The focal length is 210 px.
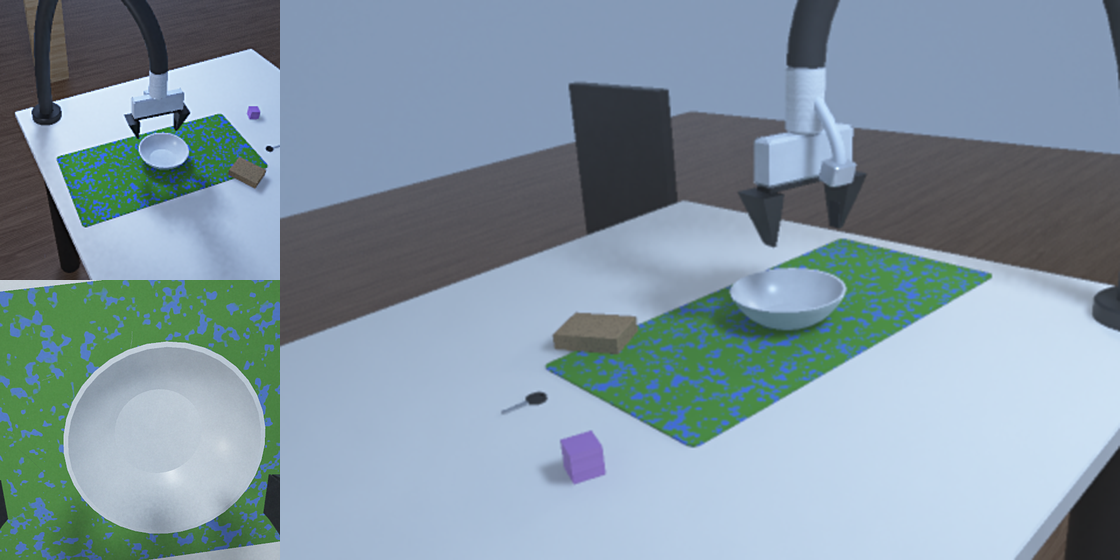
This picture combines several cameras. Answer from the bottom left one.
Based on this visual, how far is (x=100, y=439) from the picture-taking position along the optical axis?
0.165m

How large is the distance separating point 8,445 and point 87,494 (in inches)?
3.29

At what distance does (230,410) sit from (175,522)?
9.4 cm

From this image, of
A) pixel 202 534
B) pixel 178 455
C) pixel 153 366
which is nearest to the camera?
pixel 153 366

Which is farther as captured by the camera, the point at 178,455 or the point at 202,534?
the point at 202,534

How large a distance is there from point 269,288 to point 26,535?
0.291 m

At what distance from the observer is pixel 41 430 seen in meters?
0.174

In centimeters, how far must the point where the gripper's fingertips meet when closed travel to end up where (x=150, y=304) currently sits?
13.8

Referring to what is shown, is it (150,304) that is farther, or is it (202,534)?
(202,534)

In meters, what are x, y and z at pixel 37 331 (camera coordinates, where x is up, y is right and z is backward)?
(0.066, -0.076, -0.156)

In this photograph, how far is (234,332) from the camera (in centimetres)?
16.5

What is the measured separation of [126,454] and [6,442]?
0.328ft

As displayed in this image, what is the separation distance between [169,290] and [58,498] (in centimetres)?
19.4

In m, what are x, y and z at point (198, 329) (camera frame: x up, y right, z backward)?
(0.069, 0.045, -0.163)

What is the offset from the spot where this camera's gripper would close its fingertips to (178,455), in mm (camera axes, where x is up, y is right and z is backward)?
(-1, 35, -102)

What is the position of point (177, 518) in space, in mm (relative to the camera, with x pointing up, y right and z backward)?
(-77, 29, -165)

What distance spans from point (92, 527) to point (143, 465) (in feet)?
0.263

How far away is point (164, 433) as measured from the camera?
0.177 meters

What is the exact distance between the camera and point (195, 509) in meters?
0.166

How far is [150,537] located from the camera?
206 mm

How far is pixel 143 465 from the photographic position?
0.183 m

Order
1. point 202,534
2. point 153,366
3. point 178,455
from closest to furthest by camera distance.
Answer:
point 153,366 < point 178,455 < point 202,534

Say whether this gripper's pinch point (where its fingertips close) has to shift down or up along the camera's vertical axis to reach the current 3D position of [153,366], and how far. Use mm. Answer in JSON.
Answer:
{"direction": "up", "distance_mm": 67}

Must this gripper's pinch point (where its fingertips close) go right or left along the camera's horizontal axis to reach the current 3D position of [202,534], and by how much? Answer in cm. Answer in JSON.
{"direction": "right", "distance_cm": 6.3}

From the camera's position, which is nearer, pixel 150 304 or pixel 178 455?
pixel 150 304

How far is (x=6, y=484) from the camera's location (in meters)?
0.183

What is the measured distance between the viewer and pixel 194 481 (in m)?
0.178
